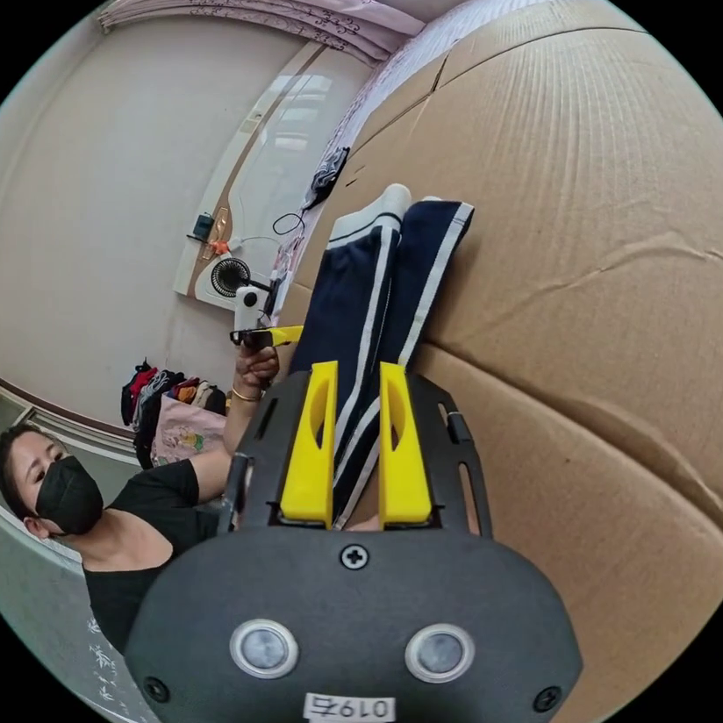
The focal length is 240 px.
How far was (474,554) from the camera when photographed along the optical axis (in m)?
0.044

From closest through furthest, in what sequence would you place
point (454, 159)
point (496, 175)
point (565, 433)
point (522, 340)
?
point (565, 433), point (522, 340), point (496, 175), point (454, 159)

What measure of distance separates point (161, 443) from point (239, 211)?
2.152 meters

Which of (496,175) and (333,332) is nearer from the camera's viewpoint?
(496,175)

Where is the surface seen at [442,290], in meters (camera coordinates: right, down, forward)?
(0.099, -0.086, 0.285)

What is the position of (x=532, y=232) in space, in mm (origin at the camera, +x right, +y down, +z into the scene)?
(169, -127, 190)

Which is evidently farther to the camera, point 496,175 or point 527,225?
point 496,175

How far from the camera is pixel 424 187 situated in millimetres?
380

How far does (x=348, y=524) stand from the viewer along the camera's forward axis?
13.17 inches

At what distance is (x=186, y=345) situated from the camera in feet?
6.658

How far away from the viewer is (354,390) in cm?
31.3

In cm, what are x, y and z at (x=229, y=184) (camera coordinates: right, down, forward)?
(-109.0, -149.1, 157.0)

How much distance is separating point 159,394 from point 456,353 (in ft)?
7.845

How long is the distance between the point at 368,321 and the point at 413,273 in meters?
0.083

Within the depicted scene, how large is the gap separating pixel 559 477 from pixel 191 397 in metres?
2.418

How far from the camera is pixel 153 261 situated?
1634 mm

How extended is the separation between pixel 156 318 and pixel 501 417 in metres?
2.672

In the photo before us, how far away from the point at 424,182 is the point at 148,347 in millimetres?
2674

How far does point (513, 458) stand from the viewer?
168 mm

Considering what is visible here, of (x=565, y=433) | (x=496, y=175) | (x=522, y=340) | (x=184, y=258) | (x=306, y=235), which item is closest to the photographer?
(x=565, y=433)

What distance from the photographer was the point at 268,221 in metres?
1.745

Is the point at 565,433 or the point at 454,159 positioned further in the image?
the point at 454,159

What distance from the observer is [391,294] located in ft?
1.011
